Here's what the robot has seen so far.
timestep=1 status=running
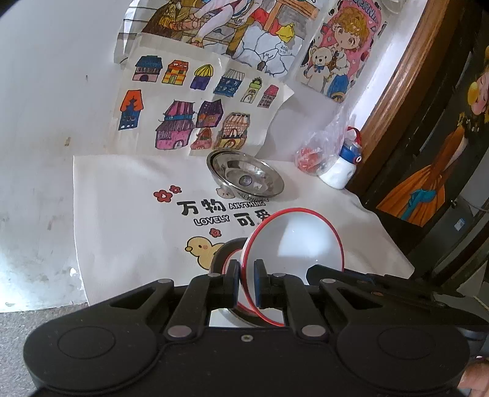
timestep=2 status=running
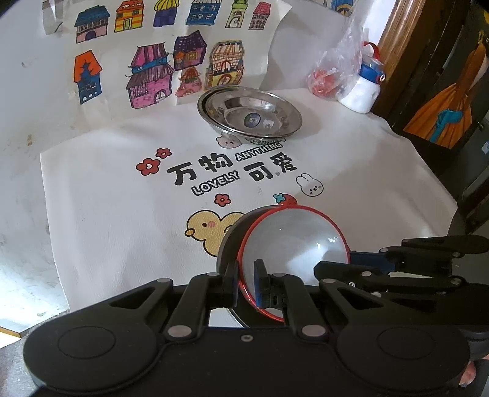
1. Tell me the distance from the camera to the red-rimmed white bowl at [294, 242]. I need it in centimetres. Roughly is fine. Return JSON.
{"result_cm": 18}
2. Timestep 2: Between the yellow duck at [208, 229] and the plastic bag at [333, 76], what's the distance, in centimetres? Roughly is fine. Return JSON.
{"result_cm": 45}
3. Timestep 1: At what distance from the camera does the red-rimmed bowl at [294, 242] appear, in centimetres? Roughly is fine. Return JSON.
{"result_cm": 17}
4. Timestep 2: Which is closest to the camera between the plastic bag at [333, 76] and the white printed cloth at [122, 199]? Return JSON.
{"result": "white printed cloth"}
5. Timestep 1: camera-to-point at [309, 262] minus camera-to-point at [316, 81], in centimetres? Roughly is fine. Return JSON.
{"result_cm": -34}
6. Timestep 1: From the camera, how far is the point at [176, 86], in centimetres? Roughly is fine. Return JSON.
{"result_cm": 36}
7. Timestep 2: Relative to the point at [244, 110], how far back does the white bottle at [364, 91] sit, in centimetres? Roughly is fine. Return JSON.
{"result_cm": 9}
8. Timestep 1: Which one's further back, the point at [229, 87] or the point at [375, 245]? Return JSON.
{"result": "point at [375, 245]"}
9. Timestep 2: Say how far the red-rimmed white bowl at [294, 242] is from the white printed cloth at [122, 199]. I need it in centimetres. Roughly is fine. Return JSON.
{"result_cm": 19}
